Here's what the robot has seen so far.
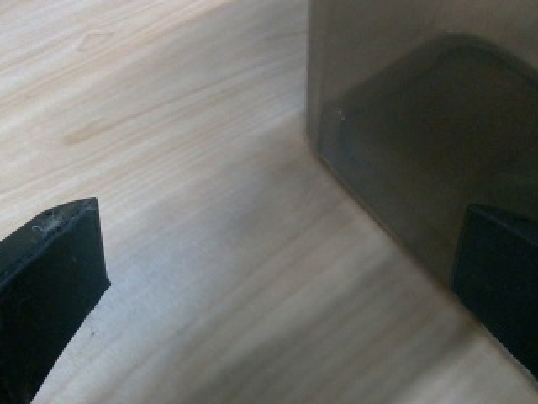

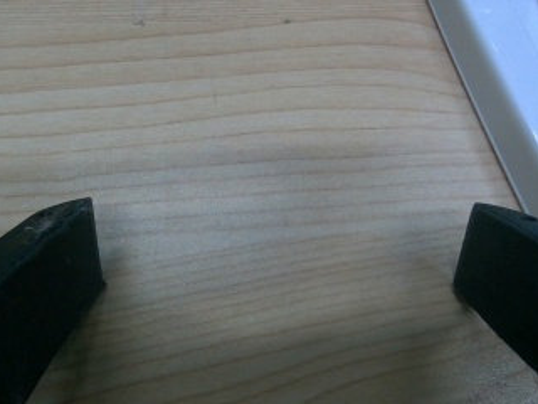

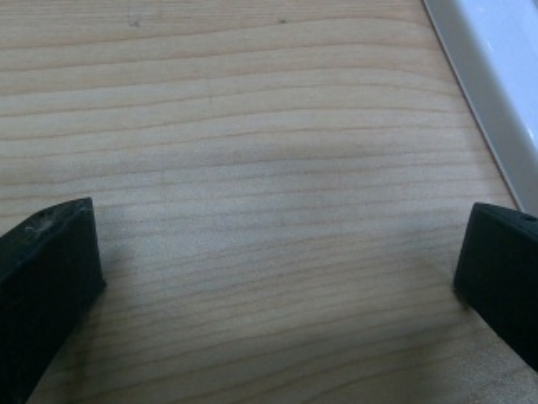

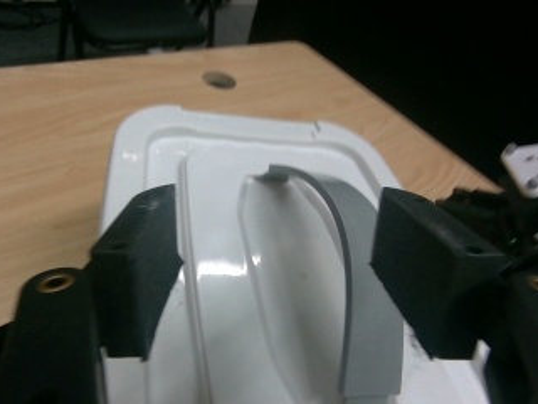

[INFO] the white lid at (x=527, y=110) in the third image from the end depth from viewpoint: 11.4cm
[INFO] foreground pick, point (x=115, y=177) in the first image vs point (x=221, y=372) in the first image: point (x=221, y=372) in the first image
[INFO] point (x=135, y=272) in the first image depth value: 14.0cm
